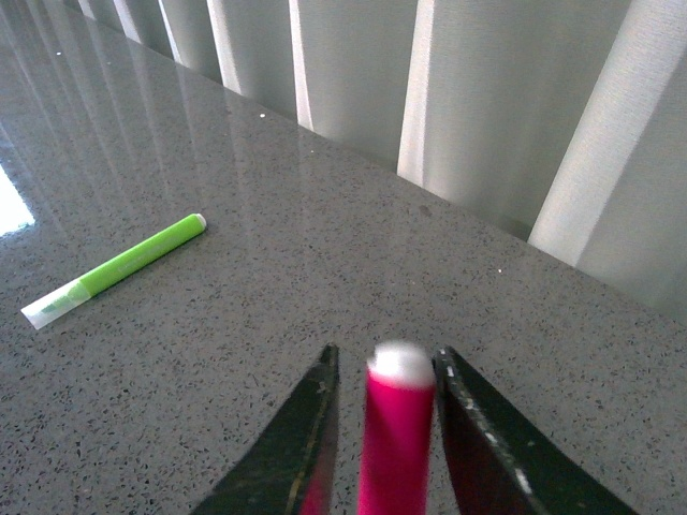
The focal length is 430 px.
**The pink pen at (399, 405) sideways from the fingers: how far?**
The sideways correction needed to align the end effector with the pink pen at (399, 405) is 3 mm right.

